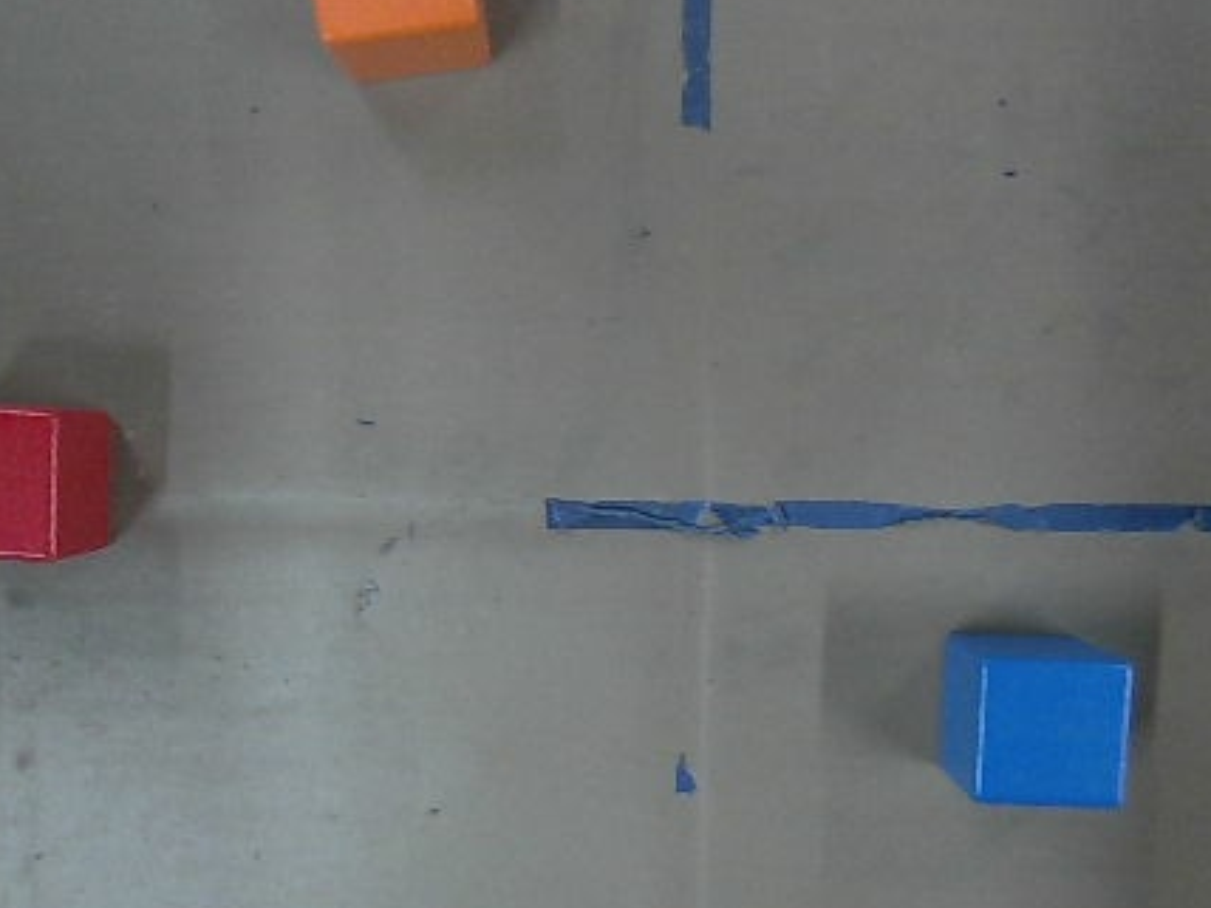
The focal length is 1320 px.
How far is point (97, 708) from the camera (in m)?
0.480
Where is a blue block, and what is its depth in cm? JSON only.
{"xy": [1036, 705], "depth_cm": 42.6}
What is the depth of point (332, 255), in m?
0.462
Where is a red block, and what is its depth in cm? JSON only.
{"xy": [4, 479], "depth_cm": 42.3}
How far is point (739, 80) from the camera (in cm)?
45.4
